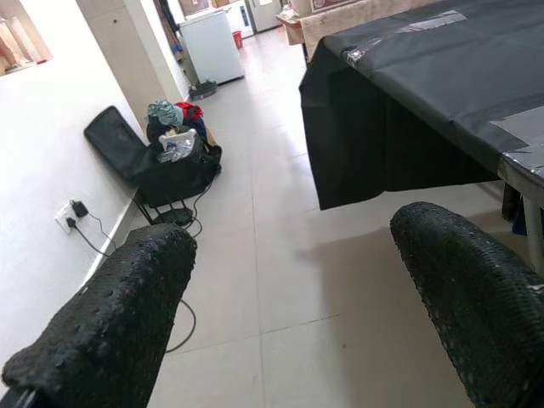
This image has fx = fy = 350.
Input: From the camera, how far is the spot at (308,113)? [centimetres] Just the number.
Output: 81.6
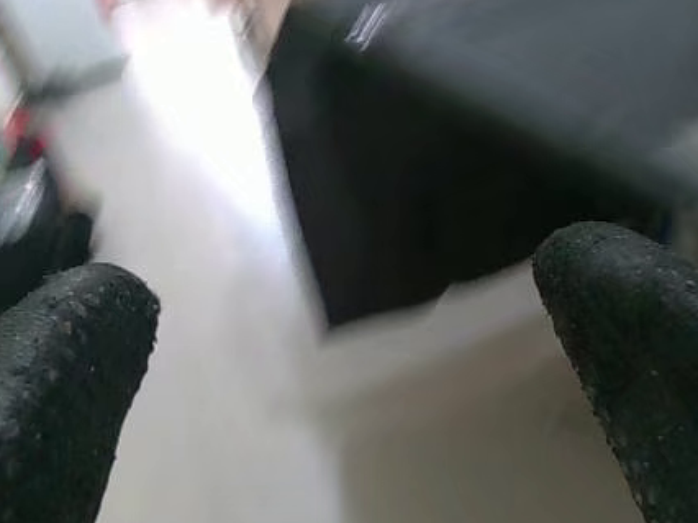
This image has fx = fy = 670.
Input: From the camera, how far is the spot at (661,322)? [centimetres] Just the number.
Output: 7.7
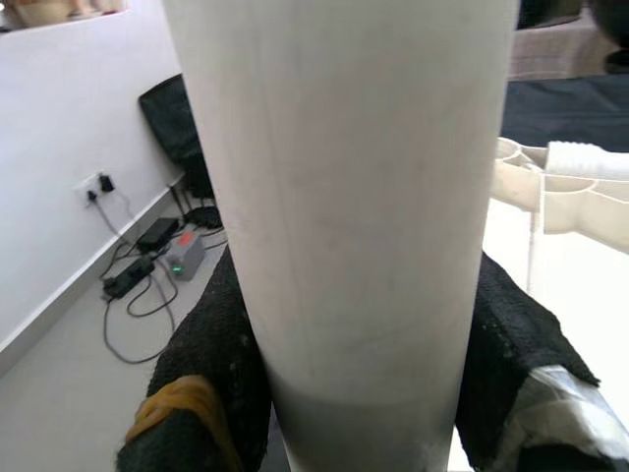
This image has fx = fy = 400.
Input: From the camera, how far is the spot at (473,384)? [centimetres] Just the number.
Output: 6.4
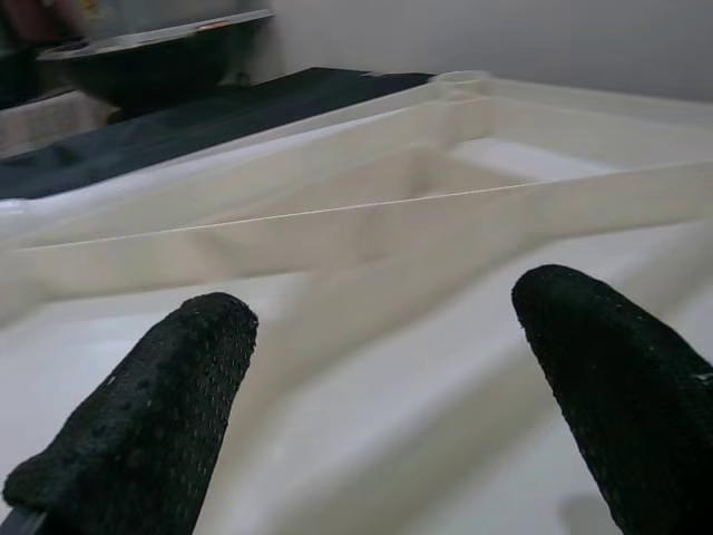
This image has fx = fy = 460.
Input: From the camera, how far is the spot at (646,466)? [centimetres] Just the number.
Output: 6.3
